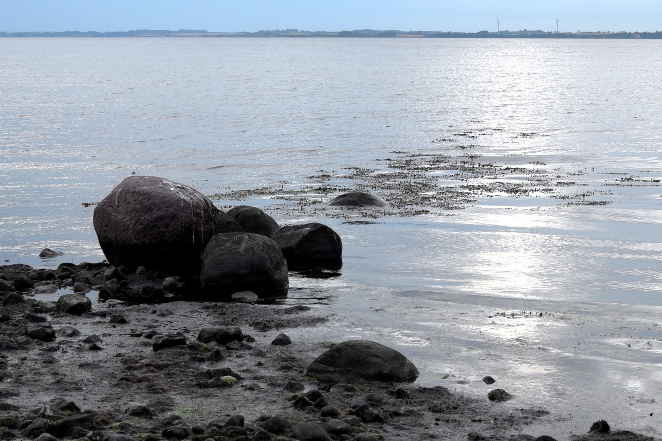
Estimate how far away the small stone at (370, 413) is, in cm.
685.2
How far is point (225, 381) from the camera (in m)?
7.637
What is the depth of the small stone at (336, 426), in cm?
650.4
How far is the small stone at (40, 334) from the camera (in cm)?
887.5
